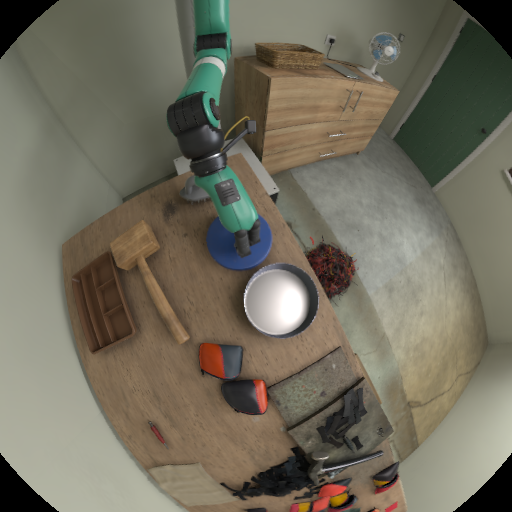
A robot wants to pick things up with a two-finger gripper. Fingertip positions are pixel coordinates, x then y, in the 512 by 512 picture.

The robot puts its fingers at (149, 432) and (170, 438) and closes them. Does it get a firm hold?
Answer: Yes

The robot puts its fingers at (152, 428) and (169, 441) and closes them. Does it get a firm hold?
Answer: No

